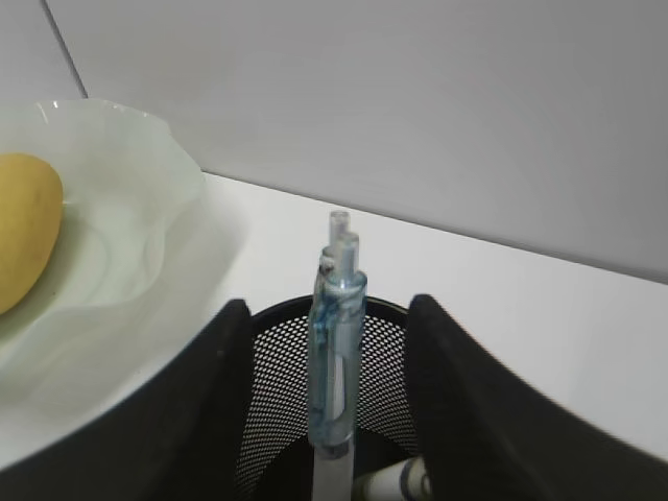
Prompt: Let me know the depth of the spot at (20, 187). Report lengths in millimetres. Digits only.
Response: 292

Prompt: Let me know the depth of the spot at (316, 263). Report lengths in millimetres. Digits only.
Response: 295

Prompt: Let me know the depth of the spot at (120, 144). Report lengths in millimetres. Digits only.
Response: 336

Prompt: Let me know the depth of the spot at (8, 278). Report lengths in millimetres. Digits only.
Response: 265

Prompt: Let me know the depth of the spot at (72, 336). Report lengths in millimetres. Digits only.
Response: 241

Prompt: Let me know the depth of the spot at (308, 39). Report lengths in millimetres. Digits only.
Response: 268

